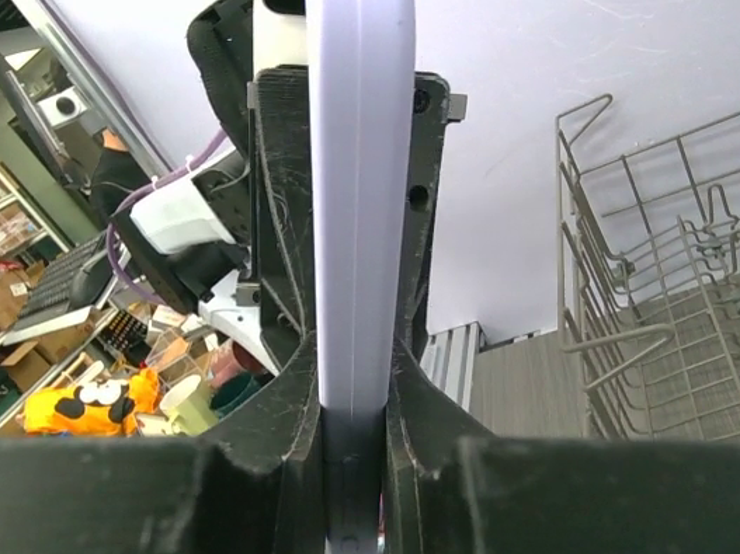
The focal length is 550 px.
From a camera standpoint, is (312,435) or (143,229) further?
(143,229)

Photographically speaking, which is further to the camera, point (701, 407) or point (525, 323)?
point (525, 323)

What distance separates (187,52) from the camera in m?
0.716

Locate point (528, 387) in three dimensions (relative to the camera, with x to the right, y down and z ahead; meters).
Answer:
(0.193, 0.135, 0.667)

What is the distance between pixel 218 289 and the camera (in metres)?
0.548

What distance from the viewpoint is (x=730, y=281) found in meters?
0.607

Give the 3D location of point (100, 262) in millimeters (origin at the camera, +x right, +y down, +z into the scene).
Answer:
(-356, -18, 721)

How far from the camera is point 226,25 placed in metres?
0.249

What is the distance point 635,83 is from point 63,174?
73.1cm

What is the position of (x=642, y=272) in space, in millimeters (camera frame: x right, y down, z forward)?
(339, -5, 683)

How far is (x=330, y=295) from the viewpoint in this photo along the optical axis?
0.083 metres

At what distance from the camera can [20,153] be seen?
3895 mm

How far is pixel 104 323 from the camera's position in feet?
12.178

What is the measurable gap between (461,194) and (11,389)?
3.476m

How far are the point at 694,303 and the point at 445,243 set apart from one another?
0.317m

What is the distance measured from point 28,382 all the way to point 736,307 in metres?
3.750

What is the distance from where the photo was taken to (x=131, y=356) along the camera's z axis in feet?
11.162

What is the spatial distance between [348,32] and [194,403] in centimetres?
90.9

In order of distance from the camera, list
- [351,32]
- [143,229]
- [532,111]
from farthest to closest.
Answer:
1. [532,111]
2. [143,229]
3. [351,32]

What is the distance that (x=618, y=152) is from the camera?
656 mm

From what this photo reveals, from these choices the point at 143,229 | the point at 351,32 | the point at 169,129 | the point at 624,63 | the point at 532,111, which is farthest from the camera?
the point at 169,129

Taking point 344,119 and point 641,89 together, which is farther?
point 641,89

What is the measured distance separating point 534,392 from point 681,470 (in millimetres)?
660
